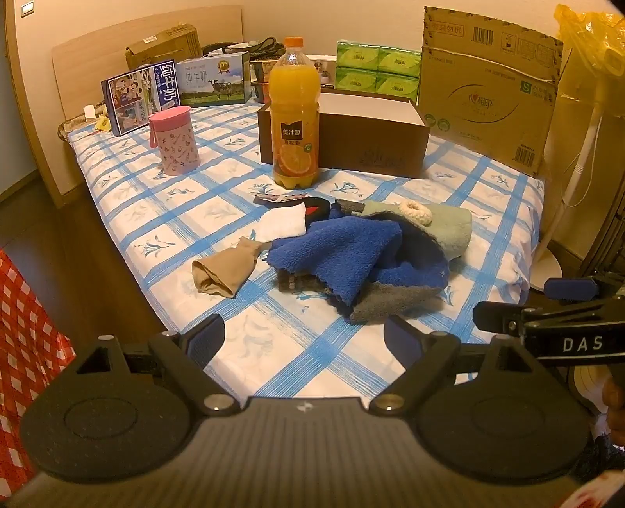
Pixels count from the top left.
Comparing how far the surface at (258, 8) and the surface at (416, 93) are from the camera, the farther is the surface at (258, 8).
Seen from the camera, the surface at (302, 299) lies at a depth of 343mm.
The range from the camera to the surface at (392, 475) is 37mm.
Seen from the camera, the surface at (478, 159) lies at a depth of 657mm.
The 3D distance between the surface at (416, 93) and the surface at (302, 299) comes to 744mm.
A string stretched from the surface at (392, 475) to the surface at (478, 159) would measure 813mm.
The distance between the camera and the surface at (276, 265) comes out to 330mm.
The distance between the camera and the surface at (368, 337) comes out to 302mm.
